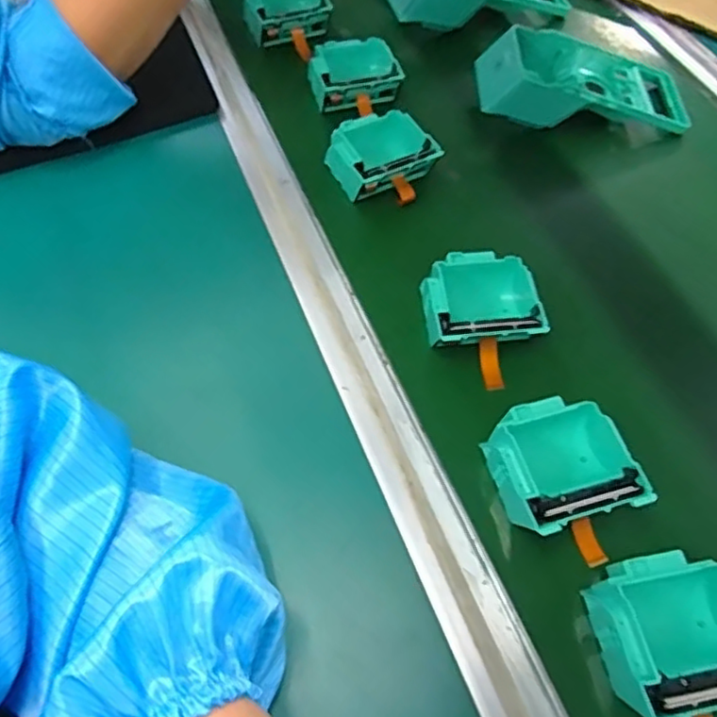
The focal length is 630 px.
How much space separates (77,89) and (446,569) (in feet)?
1.455

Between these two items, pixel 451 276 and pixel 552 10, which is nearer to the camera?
pixel 451 276

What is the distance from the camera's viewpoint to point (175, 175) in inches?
21.03

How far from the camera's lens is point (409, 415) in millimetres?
422

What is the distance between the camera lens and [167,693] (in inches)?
9.65

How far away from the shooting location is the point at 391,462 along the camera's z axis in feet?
1.307

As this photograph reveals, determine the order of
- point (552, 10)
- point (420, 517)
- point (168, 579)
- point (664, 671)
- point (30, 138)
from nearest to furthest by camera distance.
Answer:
1. point (168, 579)
2. point (664, 671)
3. point (420, 517)
4. point (30, 138)
5. point (552, 10)

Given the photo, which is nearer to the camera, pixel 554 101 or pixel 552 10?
pixel 554 101

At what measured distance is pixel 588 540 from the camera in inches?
14.90

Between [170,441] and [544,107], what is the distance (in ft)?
1.375

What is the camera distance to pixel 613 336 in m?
0.453

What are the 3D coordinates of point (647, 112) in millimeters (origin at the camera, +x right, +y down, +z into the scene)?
(255, -217, 558)

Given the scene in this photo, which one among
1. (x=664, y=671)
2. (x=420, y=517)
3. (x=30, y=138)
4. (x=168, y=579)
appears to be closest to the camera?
(x=168, y=579)

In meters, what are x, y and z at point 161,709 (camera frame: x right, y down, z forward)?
(-0.075, 0.134, 0.242)

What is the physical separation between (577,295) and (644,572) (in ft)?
0.670

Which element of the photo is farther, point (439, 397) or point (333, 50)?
point (333, 50)

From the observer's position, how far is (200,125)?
565 millimetres

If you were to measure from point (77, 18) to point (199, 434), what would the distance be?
0.318 metres

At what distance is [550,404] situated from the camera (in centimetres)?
39.4

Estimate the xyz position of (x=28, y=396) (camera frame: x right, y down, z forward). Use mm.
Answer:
(-157, 18, 301)

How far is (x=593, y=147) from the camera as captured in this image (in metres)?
0.573

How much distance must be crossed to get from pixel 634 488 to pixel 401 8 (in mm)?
508

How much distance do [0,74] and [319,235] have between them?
0.856 feet
